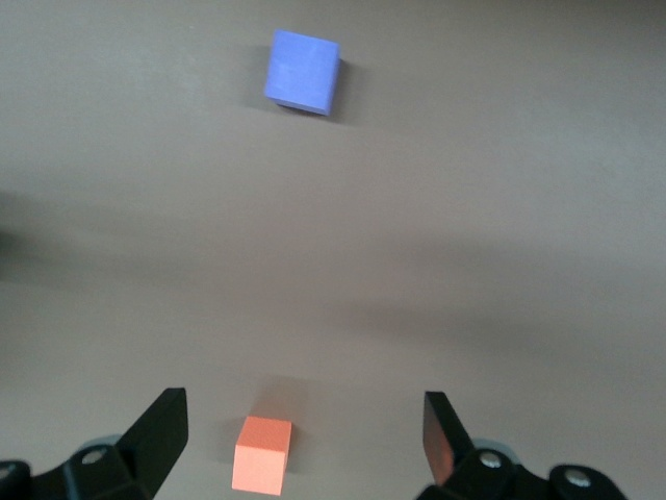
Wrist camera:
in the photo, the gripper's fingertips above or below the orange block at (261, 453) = Above
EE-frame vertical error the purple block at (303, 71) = 20.1 centimetres up
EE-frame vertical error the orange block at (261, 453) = 21.7 centimetres down
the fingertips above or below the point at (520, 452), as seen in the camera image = Above
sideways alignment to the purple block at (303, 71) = 1.7 centimetres to the left
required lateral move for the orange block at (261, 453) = Left
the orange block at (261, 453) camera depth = 47.9 centimetres
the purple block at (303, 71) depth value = 37.3 centimetres
